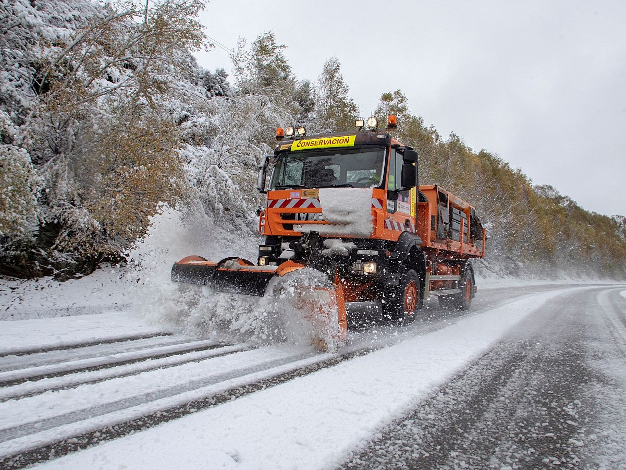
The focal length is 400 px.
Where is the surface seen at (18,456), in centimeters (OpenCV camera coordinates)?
(-151, 114, 212)

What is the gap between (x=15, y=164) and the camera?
22.1 ft

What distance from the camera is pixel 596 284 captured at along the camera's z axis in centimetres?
4653

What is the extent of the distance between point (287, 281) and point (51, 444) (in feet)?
8.72

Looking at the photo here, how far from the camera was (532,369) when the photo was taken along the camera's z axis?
13.5 ft

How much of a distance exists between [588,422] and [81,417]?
135 inches

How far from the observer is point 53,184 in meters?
9.71

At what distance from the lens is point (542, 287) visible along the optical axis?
976 inches

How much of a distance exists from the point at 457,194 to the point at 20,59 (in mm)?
24997

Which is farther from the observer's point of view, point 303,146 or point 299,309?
point 303,146

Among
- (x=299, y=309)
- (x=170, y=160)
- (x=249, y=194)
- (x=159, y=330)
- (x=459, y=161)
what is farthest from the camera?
(x=459, y=161)

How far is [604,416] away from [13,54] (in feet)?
42.6

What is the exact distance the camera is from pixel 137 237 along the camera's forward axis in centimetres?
911

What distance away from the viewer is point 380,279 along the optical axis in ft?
19.3

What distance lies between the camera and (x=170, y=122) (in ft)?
33.1

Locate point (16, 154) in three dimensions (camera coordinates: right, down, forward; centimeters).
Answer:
(-509, -140, 712)

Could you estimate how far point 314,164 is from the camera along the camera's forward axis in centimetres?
635

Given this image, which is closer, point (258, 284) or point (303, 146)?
point (258, 284)

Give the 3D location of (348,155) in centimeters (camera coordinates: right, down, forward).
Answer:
(57, -123, 614)

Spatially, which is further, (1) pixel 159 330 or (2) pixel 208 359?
(1) pixel 159 330

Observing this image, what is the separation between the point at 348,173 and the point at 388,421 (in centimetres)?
403

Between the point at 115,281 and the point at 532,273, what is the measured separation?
1894 inches

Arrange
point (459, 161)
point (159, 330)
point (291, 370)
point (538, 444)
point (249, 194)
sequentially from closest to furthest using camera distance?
point (538, 444), point (291, 370), point (159, 330), point (249, 194), point (459, 161)
